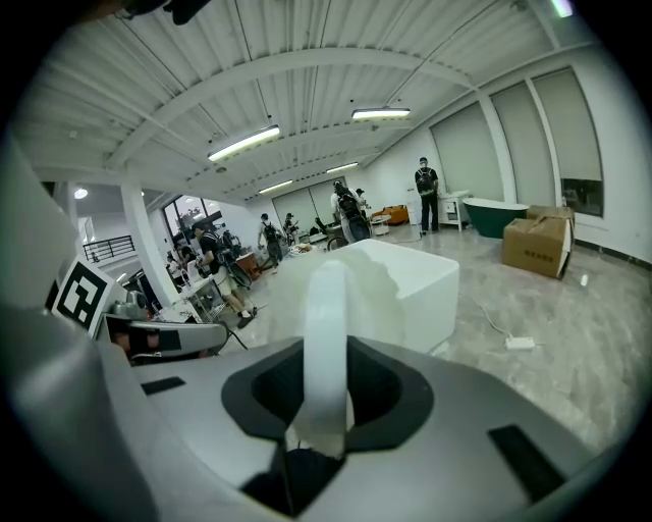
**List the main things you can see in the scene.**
There are several people, a large white block-shaped object, a cardboard box, a dark green tub, a black-and-white marker, window blinds and ceiling lights.

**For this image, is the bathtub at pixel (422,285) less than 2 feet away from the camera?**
No

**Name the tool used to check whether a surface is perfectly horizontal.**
A spirit level

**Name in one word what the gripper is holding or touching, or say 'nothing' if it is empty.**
Nothing

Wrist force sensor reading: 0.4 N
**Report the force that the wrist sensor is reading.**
The wrist sensor reads 0.4 N.

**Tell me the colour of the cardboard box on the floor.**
The cardboard box is brown.

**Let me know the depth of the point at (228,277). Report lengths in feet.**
7.4 feet

